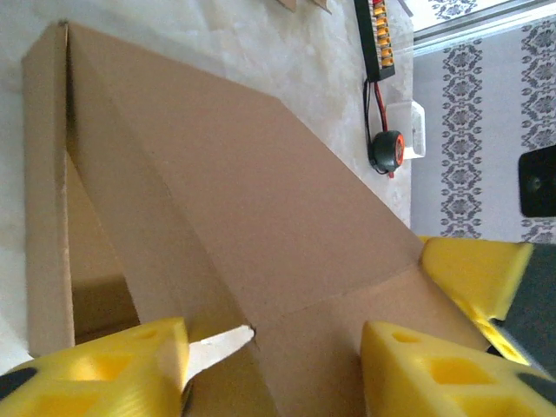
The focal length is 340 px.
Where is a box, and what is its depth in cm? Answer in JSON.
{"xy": [234, 221], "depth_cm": 11.0}
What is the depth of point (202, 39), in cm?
26.2
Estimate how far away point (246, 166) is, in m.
0.14
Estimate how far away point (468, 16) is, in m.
0.65
